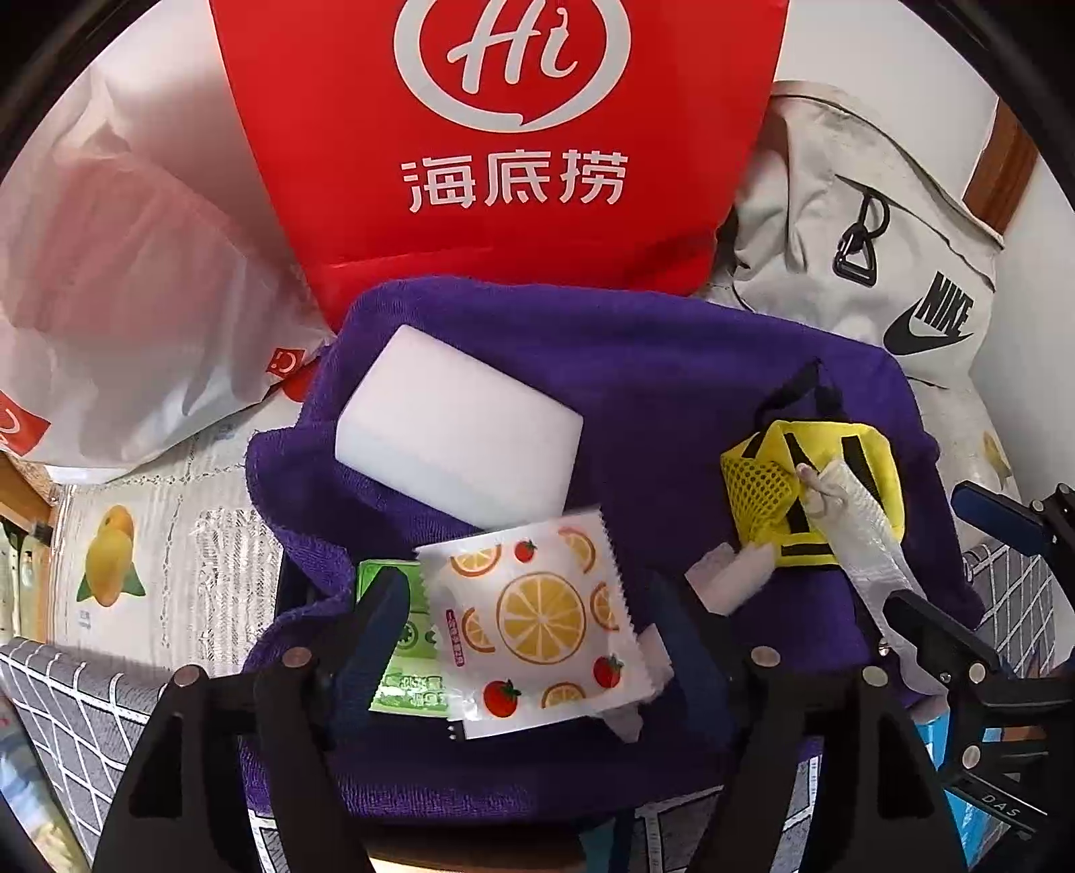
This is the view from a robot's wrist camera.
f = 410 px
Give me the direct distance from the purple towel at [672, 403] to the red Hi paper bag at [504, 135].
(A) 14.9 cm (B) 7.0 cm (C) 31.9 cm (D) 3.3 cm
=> (A) 14.9 cm
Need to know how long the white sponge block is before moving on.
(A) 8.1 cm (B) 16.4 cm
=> (A) 8.1 cm
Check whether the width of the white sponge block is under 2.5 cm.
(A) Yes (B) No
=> (B) No
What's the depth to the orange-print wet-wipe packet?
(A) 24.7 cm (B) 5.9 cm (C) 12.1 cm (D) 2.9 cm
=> (C) 12.1 cm
